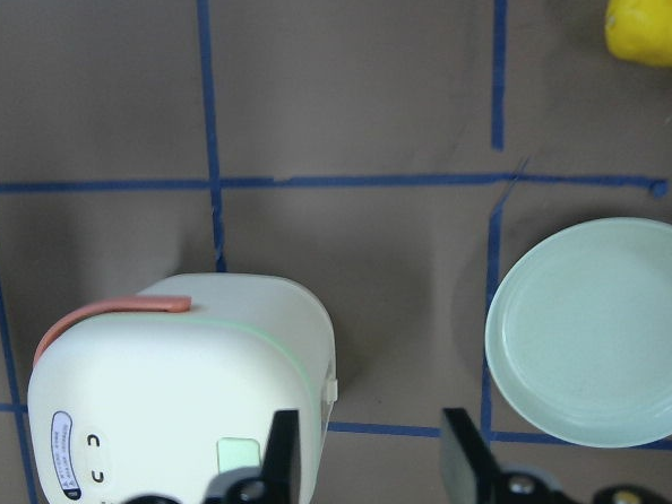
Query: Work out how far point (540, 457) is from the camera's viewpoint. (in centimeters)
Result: 47.8 centimeters
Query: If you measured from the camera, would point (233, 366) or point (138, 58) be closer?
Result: point (233, 366)
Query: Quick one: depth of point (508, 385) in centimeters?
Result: 44.5 centimeters
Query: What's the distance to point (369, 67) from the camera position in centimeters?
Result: 42.4 centimeters
